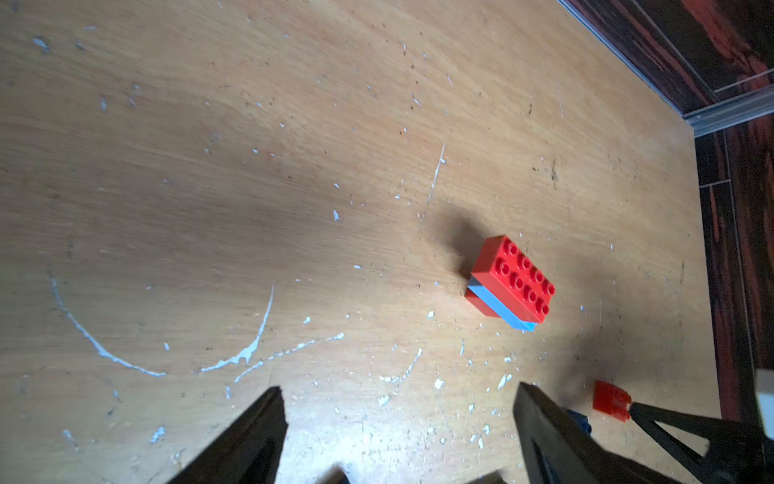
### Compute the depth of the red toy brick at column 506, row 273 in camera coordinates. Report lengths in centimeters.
19.2 centimeters

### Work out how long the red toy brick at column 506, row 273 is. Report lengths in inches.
2.7 inches

